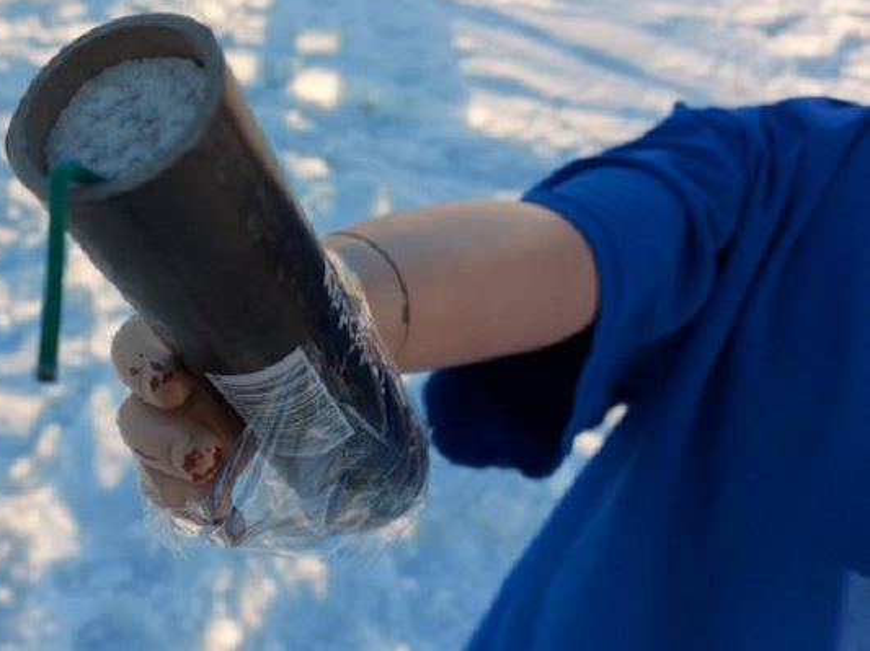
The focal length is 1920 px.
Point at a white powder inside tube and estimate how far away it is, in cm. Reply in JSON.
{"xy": [126, 115], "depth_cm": 48.2}
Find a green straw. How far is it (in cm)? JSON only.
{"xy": [57, 260], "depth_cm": 47.7}
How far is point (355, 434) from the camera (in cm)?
58.3
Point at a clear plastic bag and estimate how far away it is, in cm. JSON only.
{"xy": [310, 446], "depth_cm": 57.4}
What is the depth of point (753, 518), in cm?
70.4
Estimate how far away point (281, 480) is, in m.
0.592
